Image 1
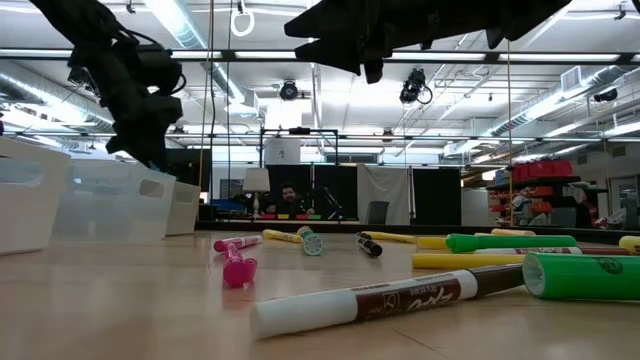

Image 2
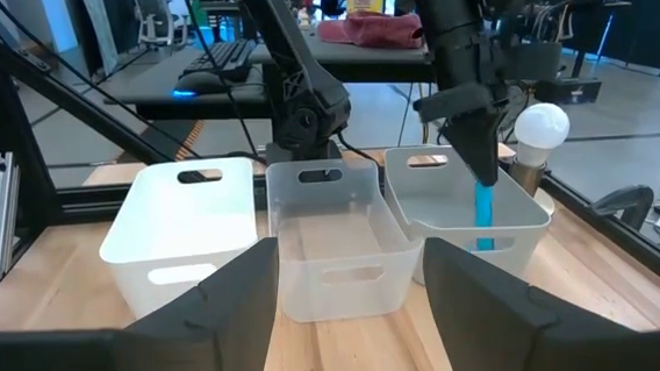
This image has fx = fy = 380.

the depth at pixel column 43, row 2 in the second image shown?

about 396.9 cm

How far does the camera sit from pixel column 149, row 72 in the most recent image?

about 95.1 cm

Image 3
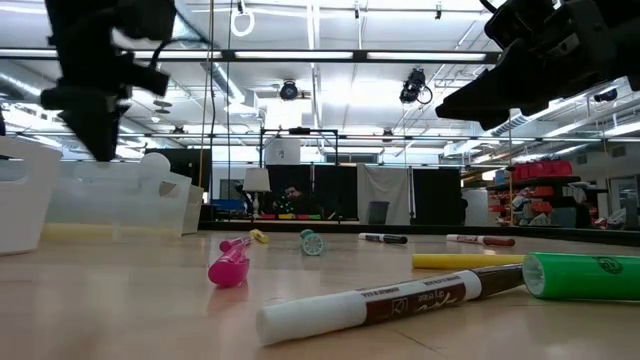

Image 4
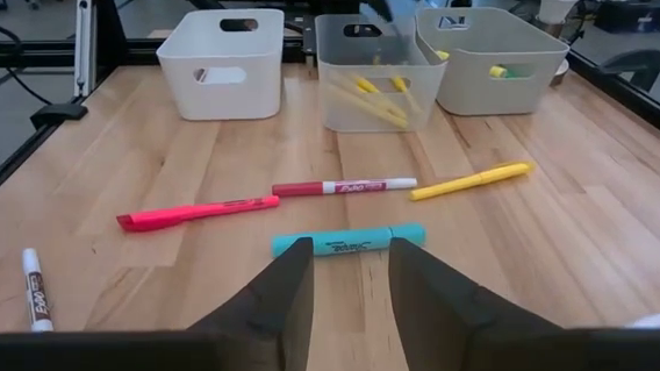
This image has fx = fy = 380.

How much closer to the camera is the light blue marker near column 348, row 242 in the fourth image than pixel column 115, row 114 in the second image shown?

48.8 cm

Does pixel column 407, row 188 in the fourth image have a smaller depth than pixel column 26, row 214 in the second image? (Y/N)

Y

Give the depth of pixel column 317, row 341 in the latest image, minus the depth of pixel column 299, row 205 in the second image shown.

-27.4 cm

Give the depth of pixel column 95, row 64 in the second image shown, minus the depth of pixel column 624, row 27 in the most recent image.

105.1 cm

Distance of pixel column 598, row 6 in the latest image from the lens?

about 338.3 cm

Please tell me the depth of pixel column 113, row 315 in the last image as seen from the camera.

about 24.7 cm

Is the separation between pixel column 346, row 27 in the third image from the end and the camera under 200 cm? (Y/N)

Y

